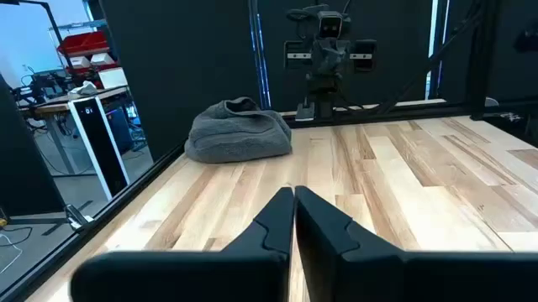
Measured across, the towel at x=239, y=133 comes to 0.227 meters.
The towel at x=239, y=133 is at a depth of 0.620 meters.
